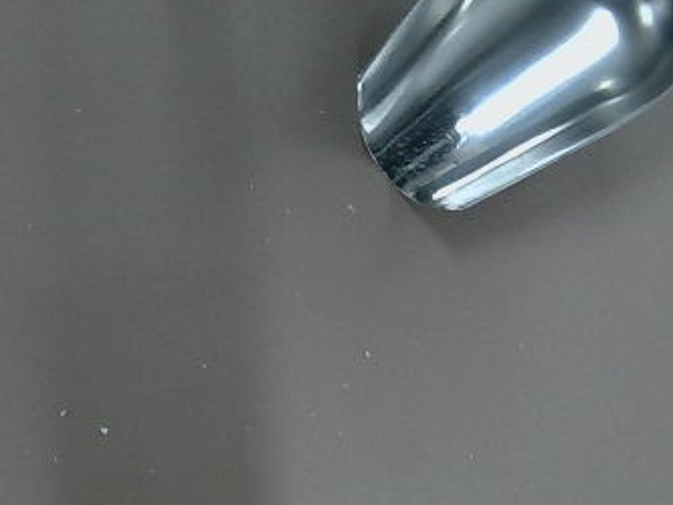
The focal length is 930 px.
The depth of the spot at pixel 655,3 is 36.7 cm.
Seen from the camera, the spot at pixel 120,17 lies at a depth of 41.0 cm.
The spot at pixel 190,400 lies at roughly 39.7 cm from the camera.
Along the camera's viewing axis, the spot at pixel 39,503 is 39.8 cm out.
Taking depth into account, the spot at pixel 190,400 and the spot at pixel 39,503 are 8.0 cm apart.
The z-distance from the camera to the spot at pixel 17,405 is 40.2 cm.
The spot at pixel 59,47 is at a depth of 41.1 cm.
